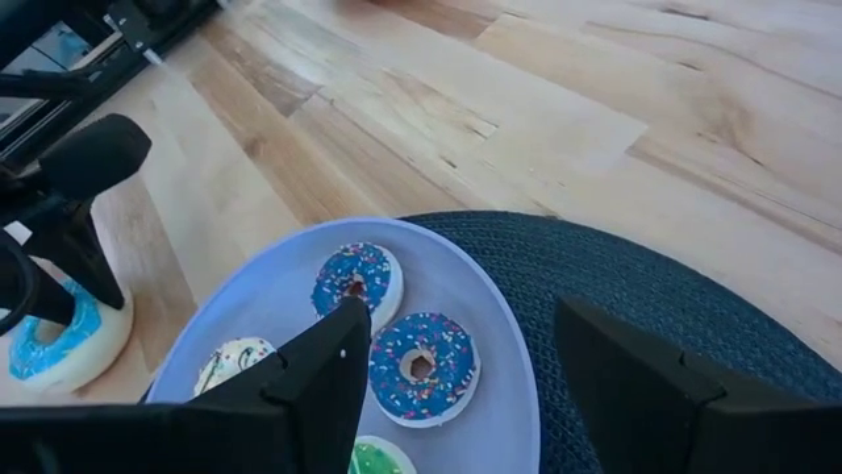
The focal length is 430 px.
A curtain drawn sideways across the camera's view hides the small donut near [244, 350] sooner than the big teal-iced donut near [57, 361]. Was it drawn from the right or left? right
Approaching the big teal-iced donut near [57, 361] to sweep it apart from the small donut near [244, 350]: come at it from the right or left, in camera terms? right
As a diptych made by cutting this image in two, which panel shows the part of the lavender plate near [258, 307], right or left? left
